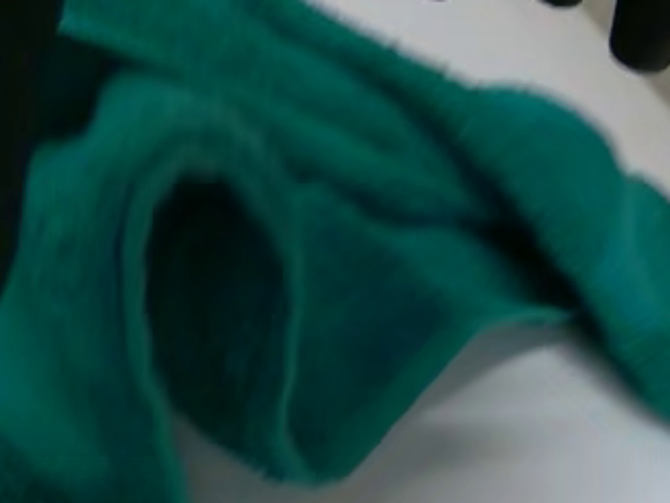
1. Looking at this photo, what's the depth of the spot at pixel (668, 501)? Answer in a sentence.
It's about 28.0 cm away.
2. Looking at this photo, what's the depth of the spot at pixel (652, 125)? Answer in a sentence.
It's about 62.7 cm away.
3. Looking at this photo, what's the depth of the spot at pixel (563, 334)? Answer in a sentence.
It's about 31.8 cm away.
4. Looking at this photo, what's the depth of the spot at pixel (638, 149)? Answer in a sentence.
It's about 56.2 cm away.
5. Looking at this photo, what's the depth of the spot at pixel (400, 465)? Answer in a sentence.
It's about 23.0 cm away.
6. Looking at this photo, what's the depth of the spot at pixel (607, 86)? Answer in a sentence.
It's about 64.4 cm away.
